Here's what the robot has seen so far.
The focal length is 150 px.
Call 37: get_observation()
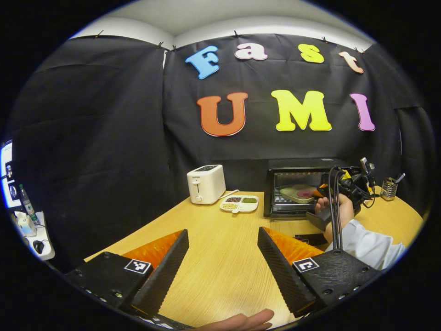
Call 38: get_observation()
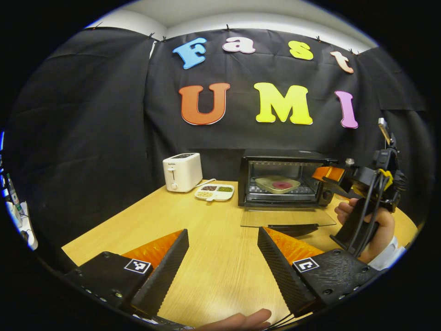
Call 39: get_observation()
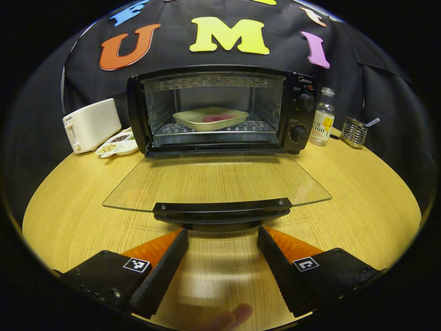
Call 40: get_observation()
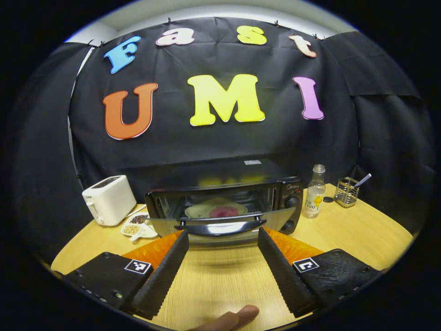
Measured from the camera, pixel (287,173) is 0.297 metres away.
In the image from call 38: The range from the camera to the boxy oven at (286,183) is 0.491 metres.
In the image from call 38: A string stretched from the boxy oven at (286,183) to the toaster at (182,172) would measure 0.397 metres.
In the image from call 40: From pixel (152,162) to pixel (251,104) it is 0.504 metres.
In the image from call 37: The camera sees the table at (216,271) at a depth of 0.235 metres.
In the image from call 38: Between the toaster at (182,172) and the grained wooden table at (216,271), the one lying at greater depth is the toaster.
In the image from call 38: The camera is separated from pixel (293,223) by 0.347 metres.
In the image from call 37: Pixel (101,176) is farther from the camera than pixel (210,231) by 0.130 metres.
